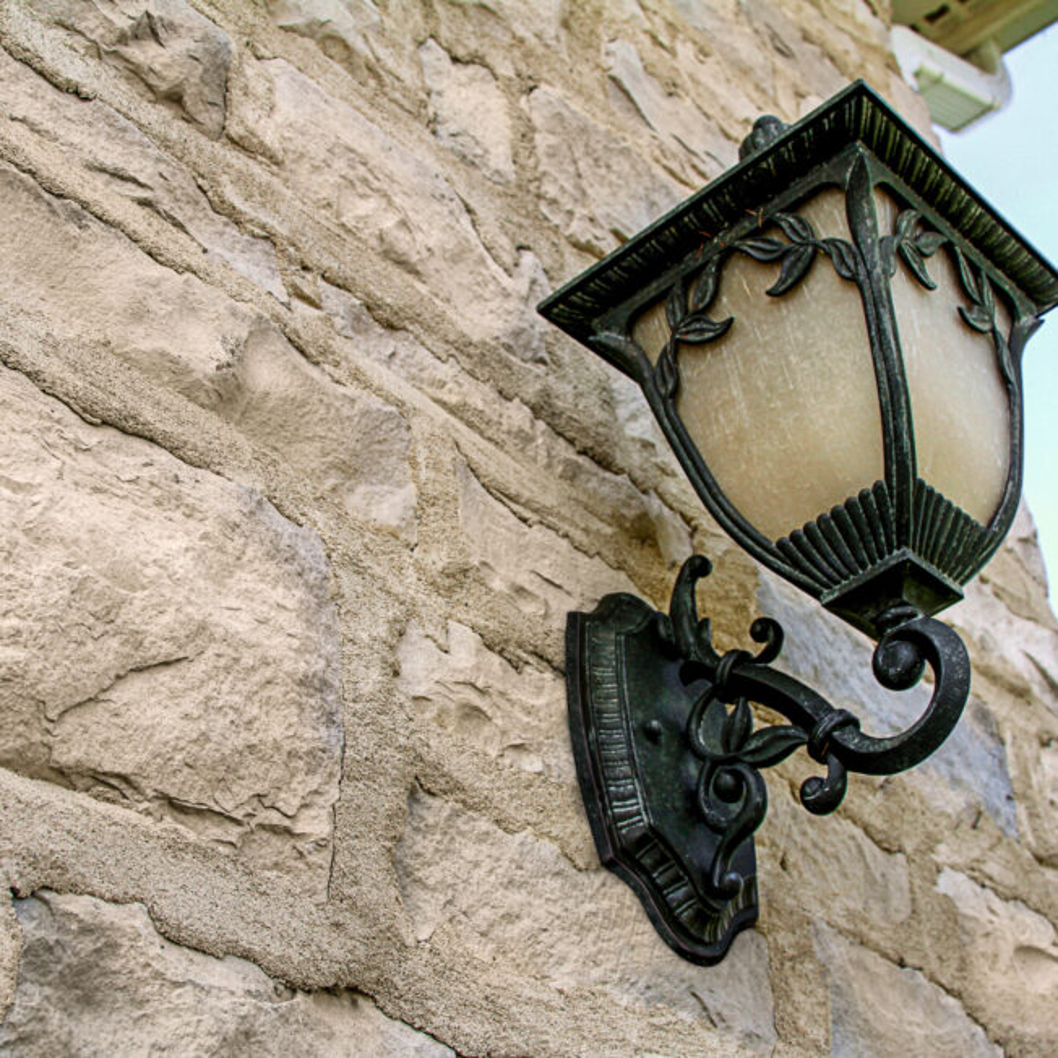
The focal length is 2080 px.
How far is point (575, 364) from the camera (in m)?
1.295
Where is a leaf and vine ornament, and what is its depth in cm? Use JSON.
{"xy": [708, 281], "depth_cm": 114.3}
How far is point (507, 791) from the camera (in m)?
1.047
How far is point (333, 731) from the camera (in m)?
0.978
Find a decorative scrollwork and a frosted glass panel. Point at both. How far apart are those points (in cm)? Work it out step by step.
Decorative scrollwork: at (805, 714), depth ≈ 108.3 cm
Frosted glass panel: at (782, 388), depth ≈ 110.0 cm
Offset in the image plane ≈ 17.1 cm
Depth offset = 110.0 - 108.3 = 1.7 cm
Total distance = √(offset in the image plane² + depth offset²) = √(17.1² + 1.7²) = 17.2 cm
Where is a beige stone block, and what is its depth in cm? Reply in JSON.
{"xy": [567, 925], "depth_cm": 103.3}
